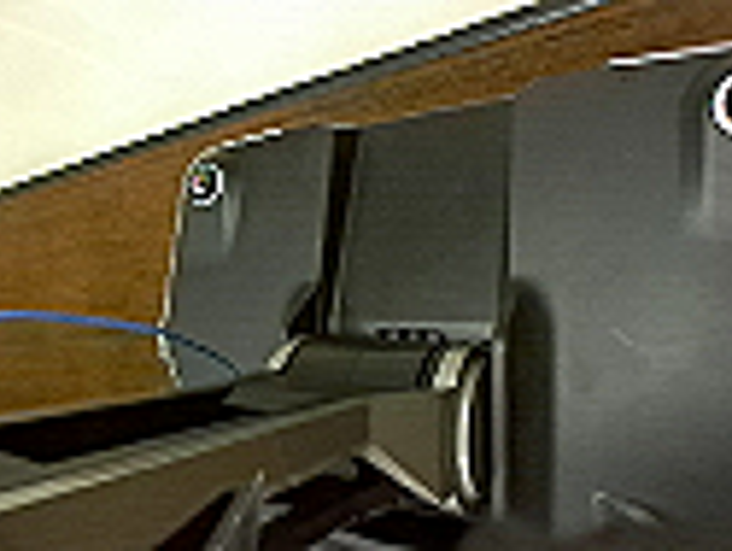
- Estimate how far from the lens pixel column 90, row 301 is. Give it in centimetres. Leave out the unit.
= 113.8
- From where this photo was taken, how far away is pixel column 120, row 419? Give it in centimetres. Leave out the unit.
= 24.0
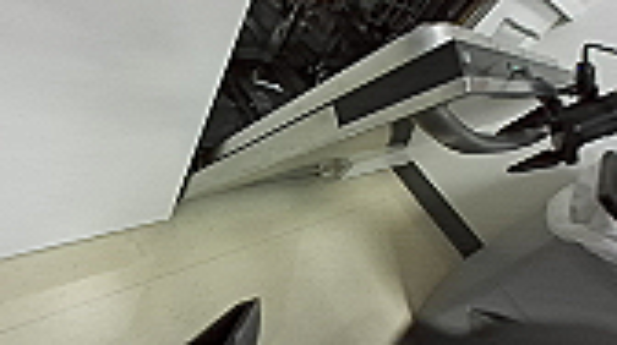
- Estimate how far from the lens pixel column 585, row 82 is. Give it in centimetres. Leave out the unit.
= 50.8
- From where this photo was taken, how far away is pixel column 67, row 244? Give it in centimetres. Leave out the unit.
= 77.7
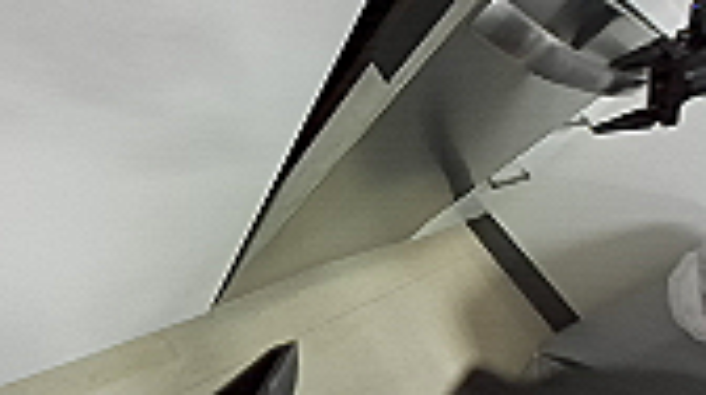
- Estimate how far from the lens pixel column 287, row 338 is. Give it in centimetres. Leave out the unit.
= 88.3
- From where this photo was taken, how far away is pixel column 451, row 241? Give it in centimetres. Leave out the unit.
= 143.2
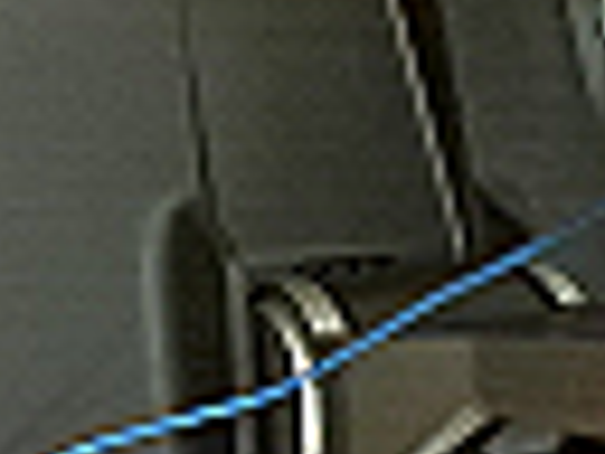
- Estimate how far from the lens pixel column 89, row 297 is. Give it in centimetres. Leave out the unit.
= 44.8
- From where this photo was taken, how far away is pixel column 89, row 70? Give it in centimetres. Leave out the unit.
= 47.3
